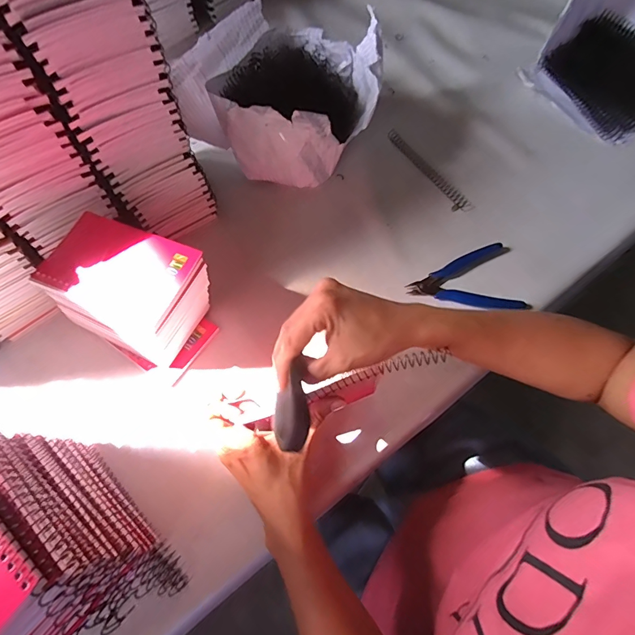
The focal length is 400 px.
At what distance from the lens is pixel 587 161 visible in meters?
0.525

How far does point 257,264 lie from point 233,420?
0.215m

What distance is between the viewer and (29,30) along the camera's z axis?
0.278 m

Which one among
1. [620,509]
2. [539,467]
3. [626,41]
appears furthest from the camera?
[626,41]

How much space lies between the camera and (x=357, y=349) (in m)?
0.296

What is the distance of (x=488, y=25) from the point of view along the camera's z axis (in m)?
0.648

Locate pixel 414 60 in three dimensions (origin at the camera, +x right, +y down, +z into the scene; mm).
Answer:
(152, -403, 631)

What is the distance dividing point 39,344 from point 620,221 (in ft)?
2.292

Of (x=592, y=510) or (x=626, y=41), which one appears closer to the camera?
(x=592, y=510)

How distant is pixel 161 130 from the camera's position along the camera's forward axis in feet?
1.274

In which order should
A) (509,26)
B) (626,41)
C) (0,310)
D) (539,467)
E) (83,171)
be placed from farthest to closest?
(509,26) → (626,41) → (539,467) → (0,310) → (83,171)

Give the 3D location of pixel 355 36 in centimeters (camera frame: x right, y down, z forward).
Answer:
(6.2, -46.2, 66.2)

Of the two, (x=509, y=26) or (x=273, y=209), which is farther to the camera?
(x=509, y=26)

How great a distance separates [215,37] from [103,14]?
22.4 centimetres

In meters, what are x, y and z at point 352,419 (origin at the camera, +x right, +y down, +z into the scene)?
(0.034, 0.100, 0.396)

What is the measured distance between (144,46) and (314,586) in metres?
0.447

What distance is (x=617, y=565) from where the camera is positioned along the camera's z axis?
0.761 feet

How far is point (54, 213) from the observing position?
391mm

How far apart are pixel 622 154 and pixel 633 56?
160 mm

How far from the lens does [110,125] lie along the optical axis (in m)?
0.359

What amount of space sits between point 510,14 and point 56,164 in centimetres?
71.4

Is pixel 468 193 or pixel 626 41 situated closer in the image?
pixel 468 193

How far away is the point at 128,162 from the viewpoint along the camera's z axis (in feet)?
1.306
